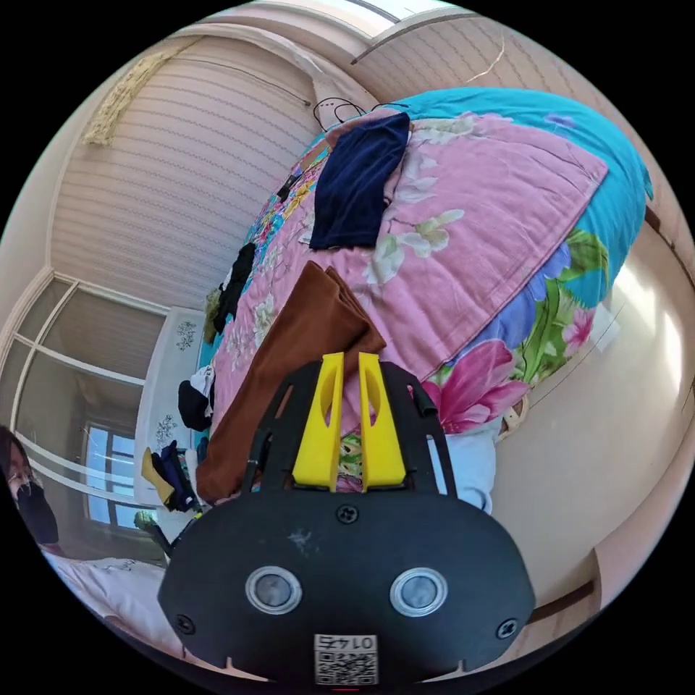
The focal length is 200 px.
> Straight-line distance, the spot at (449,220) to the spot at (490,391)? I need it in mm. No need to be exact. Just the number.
225
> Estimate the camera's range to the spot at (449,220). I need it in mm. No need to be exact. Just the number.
213
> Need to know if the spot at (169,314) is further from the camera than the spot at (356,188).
yep
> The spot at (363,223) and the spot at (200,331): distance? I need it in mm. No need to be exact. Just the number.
2190
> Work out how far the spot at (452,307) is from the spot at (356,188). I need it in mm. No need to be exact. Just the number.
294
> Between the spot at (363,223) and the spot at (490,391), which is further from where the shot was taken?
spot at (363,223)
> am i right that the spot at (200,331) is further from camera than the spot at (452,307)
yep
